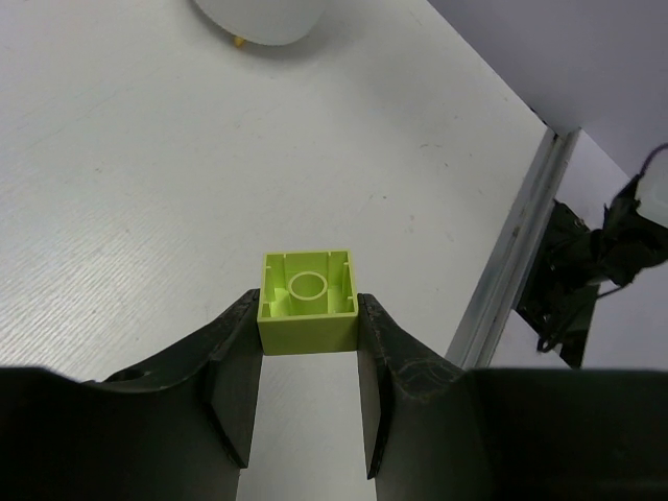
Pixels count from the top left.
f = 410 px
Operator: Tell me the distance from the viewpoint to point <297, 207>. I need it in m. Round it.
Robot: Roughly 0.39 m.
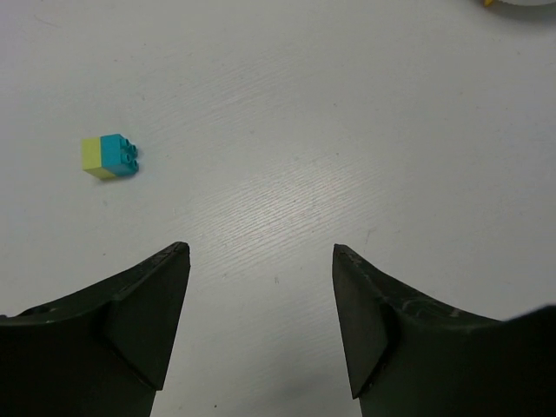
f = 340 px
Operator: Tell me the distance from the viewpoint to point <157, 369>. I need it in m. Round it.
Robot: Roughly 0.11 m.
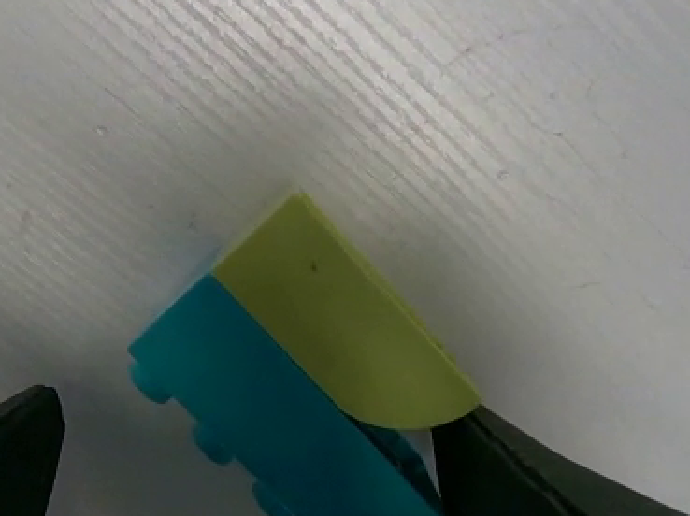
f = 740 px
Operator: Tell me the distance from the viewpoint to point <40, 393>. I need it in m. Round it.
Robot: Roughly 0.13 m.
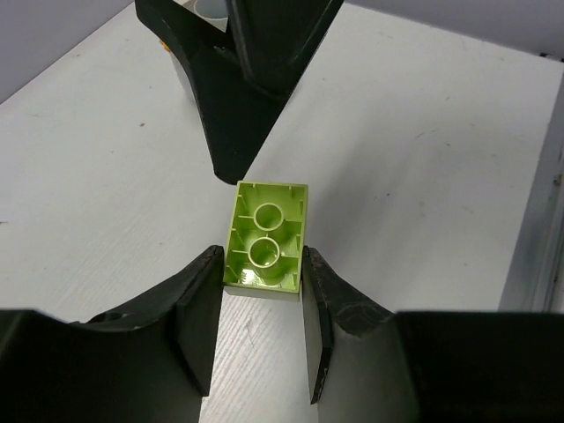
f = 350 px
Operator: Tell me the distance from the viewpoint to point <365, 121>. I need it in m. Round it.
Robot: Roughly 0.46 m.
